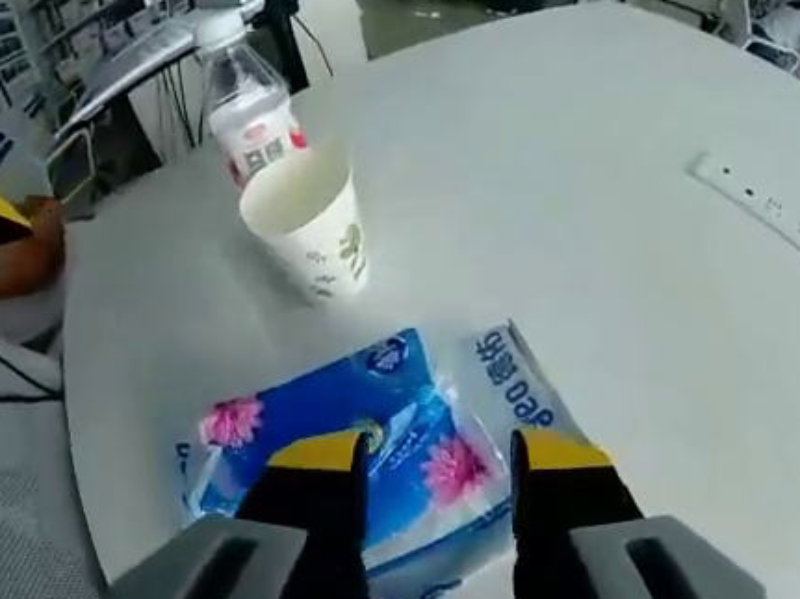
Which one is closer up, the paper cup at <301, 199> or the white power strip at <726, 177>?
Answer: The paper cup
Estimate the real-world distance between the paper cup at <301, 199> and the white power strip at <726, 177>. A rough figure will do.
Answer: 36 cm
